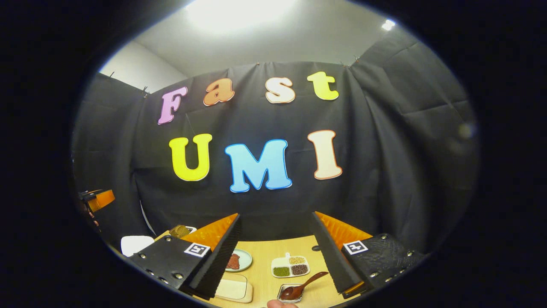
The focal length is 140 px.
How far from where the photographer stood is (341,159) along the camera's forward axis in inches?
27.91

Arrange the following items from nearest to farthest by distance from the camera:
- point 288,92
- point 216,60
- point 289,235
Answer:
point 289,235 < point 288,92 < point 216,60

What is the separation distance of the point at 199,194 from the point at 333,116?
950 mm

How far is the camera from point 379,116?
618mm

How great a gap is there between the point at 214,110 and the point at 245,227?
802mm

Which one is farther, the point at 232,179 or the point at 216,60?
the point at 216,60

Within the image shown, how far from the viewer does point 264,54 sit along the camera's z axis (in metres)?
1.343

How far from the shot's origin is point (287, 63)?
817 mm

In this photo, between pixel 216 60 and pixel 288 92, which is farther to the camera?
pixel 216 60

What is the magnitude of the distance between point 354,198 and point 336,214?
14.4 cm

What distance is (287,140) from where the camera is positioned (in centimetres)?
72.6

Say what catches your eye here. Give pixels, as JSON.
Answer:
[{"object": "small clear square dish", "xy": [283, 288]}, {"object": "white divided tray", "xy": [289, 266]}]

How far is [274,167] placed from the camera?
0.710 m

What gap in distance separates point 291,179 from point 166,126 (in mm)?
901

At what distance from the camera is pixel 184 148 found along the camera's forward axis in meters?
0.692

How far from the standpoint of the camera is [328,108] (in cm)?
75.6

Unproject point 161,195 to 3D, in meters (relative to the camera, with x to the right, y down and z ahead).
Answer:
(-0.749, 0.289, 0.636)

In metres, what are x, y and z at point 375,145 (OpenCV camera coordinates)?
(0.602, -0.077, 0.646)
